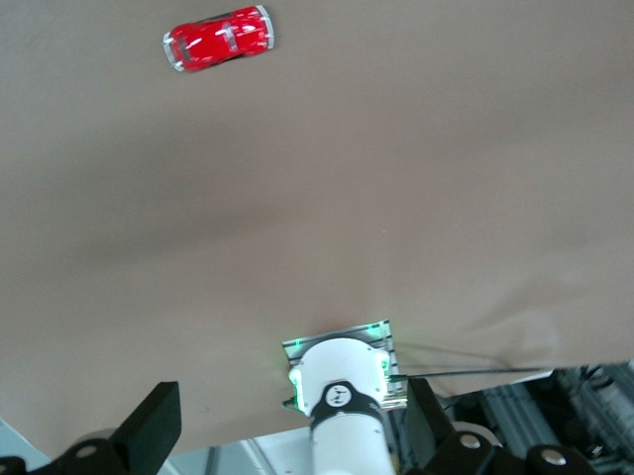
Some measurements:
(1) Based on this photo, what's the distance between the spot at [245, 110] and the spot at [474, 49]? I need it in meters.
Solution: ~0.284 meters
(2) Need depth of the spot at [48, 312] from the camera. I need it in meters.
Solution: ~0.611 meters
(3) For this image, determine the depth of the spot at [240, 101]. I need it in meters.
Solution: ~0.465 meters
(4) camera to the spot at [291, 383] distance pls
I need it in meters.
Solution: ~0.753 meters
(5) Compute the depth of the spot at [474, 49] in camera coordinates. I need it in meters.
Solution: ~0.453 meters
(6) The spot at [451, 225] vs the spot at [245, 110]: how much deeper into the scene is the first? I need it in meters.
Solution: ~0.113 meters
(7) How far away from the viewer does the spot at [581, 159] sit? I need it in meters.
Solution: ~0.542 meters
